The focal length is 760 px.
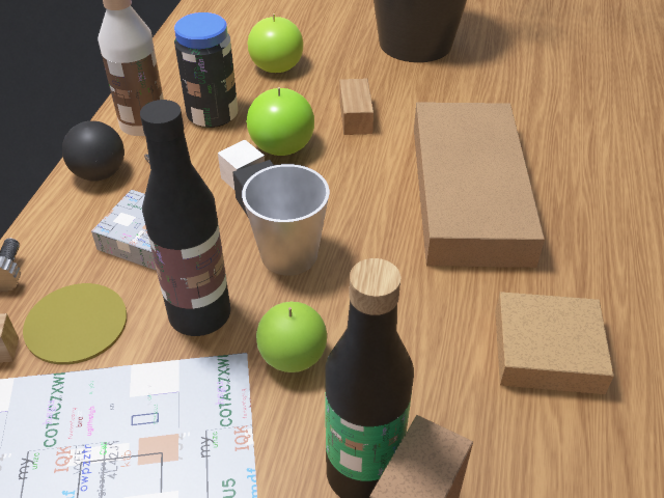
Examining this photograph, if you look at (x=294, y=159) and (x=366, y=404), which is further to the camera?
(x=294, y=159)

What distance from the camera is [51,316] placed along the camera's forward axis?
71.4cm

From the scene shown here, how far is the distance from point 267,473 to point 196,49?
0.483 m

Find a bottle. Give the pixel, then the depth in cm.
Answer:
(183,227), 60.5 cm

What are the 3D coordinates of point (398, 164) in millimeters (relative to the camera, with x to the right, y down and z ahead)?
(78, -98, 879)

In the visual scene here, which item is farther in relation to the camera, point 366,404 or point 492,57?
point 492,57

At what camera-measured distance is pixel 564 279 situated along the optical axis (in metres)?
0.753

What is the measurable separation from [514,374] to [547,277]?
0.143 meters

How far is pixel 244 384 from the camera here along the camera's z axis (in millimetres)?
665

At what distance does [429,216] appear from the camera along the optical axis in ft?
2.484

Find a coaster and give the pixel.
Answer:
(75,324)

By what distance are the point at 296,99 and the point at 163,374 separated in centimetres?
35.0

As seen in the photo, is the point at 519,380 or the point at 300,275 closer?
the point at 519,380

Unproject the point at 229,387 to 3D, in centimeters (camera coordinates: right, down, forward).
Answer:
(-9.0, 12.2, 66.3)

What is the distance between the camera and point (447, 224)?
2.456 feet

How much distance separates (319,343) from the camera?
0.648 meters

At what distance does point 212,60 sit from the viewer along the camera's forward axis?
0.858m

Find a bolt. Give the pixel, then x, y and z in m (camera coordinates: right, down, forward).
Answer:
[0,268], at (-0.315, 0.018, 0.716)

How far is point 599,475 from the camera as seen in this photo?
1.986 ft

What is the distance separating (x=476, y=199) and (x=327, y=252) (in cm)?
16.2
